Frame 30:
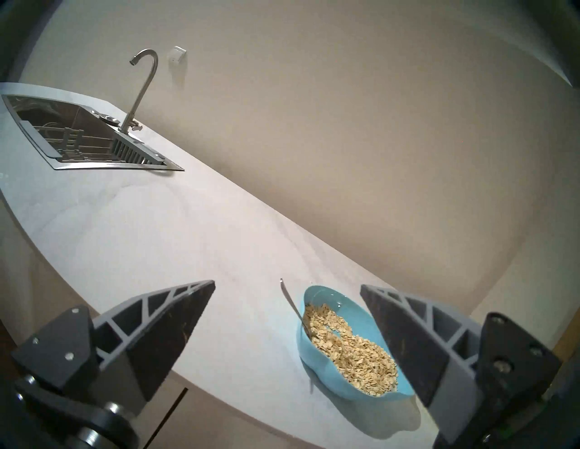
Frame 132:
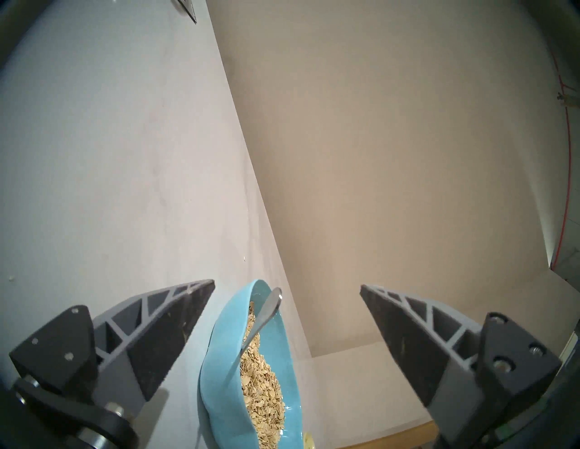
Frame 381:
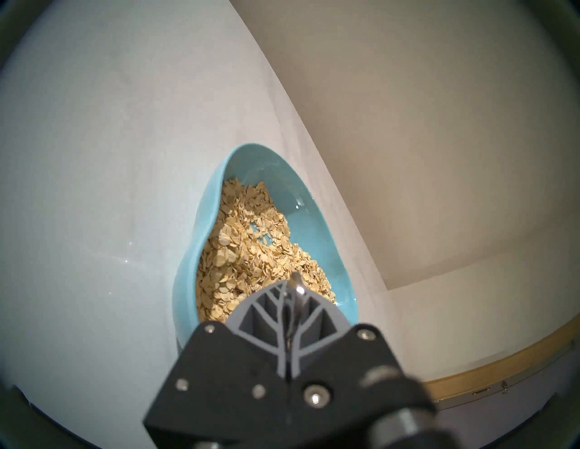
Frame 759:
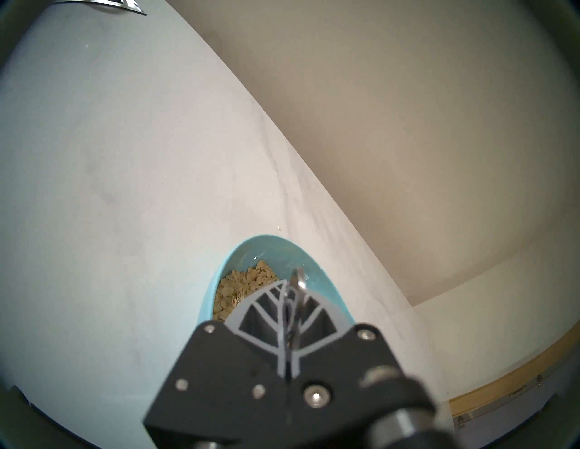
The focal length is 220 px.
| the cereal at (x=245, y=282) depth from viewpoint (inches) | 8.1 |
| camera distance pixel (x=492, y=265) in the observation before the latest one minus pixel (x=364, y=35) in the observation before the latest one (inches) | 16.7 |
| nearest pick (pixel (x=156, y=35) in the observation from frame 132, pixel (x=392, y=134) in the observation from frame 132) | pixel (x=156, y=35) in the observation from frame 132 |
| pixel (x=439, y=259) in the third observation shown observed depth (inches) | 46.5 |
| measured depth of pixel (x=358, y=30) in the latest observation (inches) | 24.8 |
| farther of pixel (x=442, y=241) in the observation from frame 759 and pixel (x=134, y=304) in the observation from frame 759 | pixel (x=442, y=241) in the observation from frame 759 |
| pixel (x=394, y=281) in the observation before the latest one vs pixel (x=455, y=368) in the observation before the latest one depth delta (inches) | 18.0 |
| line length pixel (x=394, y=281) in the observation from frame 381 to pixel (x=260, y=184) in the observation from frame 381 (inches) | 53.1 |
